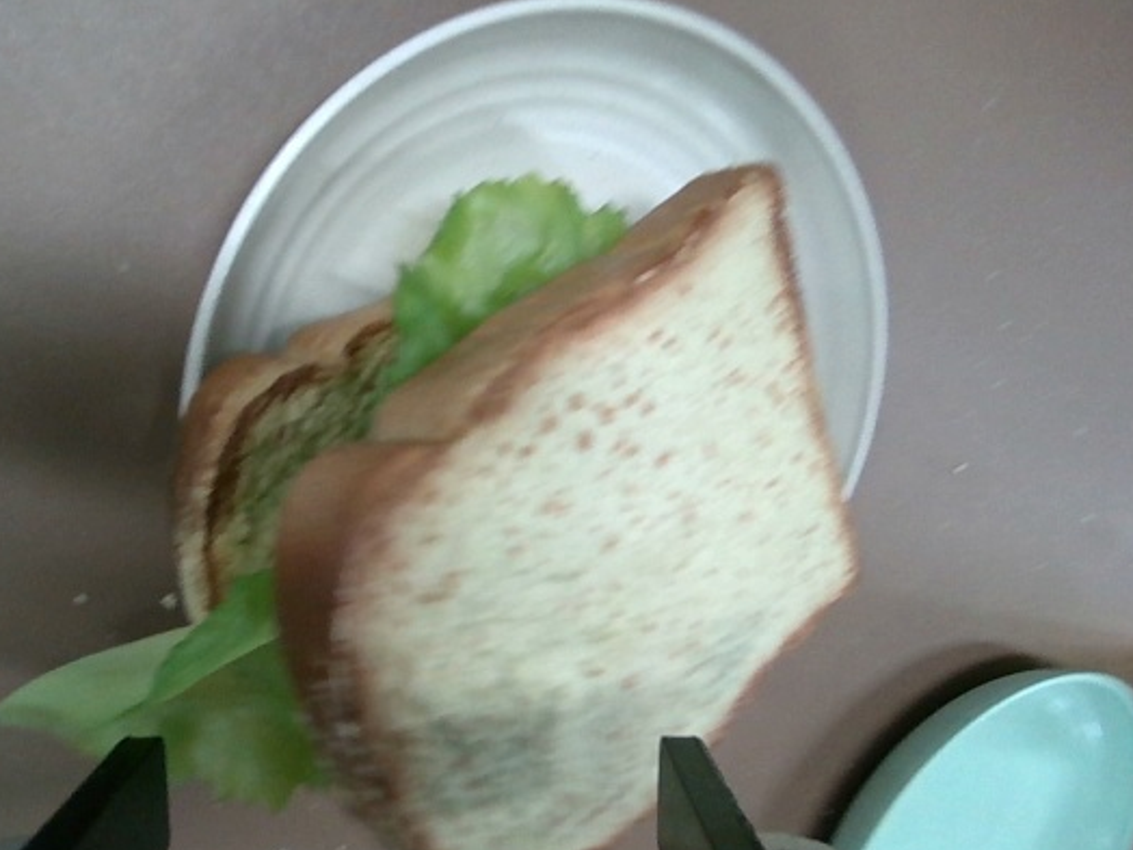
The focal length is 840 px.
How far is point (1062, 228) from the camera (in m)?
0.306
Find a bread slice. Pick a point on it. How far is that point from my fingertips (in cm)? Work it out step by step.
Where the fingertips would meet: at (415, 754), depth: about 16.4 cm
Bread slice: at (582, 526), depth: about 14.6 cm
Ahead = object depth - fingertip depth = 14.6 - 16.4 = -1.8 cm
Right of the fingertips: about 3.0 cm
Down from the fingertips: about -4.7 cm
Straight-line distance = sqrt(ahead^2 + right^2 + down^2) = sqrt((-1.8)^2 + 3.0^2 + (-4.7)^2) = 5.9 cm
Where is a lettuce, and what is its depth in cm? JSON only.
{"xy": [208, 686], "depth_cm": 15.1}
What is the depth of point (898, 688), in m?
0.348
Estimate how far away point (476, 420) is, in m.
0.132
